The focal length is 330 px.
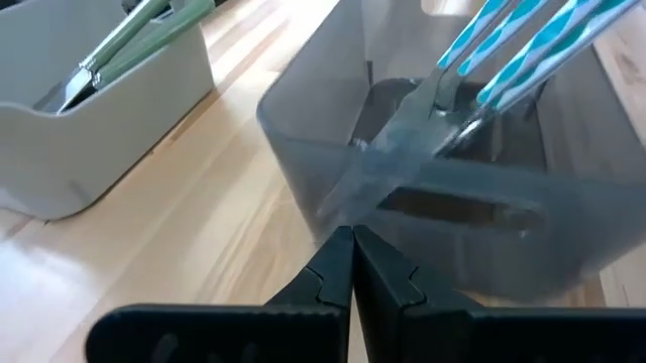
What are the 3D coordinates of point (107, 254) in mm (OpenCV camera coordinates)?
(-122, 40, 182)

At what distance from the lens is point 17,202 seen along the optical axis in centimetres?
19.5

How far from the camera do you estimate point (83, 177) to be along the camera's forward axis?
0.652 ft

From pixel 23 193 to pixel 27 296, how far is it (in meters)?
0.06

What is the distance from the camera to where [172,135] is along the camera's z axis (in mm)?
255

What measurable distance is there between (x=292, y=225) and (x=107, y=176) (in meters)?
0.13

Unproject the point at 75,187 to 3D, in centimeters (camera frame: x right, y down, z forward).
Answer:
(-15.2, 0.2, 19.6)

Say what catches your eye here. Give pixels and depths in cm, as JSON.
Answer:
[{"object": "pale bin", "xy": [91, 111], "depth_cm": 19.2}]

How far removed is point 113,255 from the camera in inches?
7.13

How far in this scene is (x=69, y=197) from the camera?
7.74 inches

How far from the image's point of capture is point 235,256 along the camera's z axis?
173 mm

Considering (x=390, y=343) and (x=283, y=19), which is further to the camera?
(x=283, y=19)

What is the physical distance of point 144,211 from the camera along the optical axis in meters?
0.20

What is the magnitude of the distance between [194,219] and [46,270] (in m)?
0.08

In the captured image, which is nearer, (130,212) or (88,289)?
(88,289)

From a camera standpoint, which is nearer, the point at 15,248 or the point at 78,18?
the point at 15,248

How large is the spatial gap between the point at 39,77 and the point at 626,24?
52.9 cm

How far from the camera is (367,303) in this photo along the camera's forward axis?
80mm
